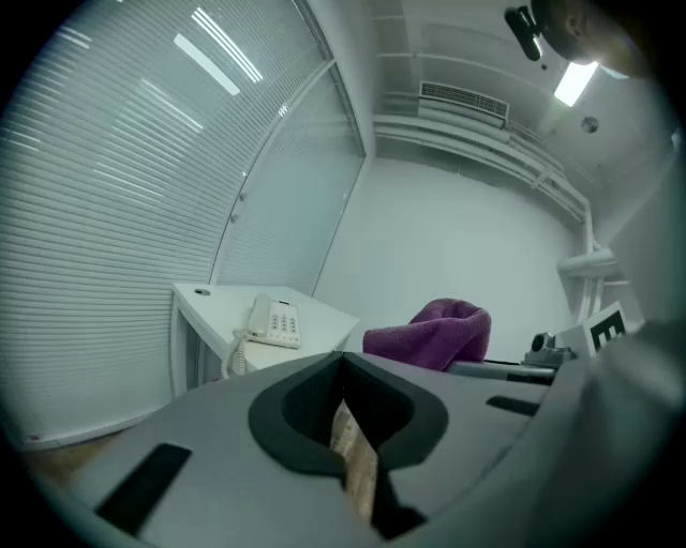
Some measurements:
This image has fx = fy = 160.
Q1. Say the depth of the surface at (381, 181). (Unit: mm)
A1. 1700 millimeters

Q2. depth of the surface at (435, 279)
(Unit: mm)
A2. 1440 millimeters

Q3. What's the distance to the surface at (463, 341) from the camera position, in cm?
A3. 10.2 centimeters

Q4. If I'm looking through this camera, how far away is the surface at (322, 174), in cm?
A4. 112.8 centimeters

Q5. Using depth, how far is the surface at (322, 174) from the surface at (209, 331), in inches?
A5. 47.9 inches

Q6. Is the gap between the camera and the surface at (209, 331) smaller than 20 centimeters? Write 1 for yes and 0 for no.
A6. 0

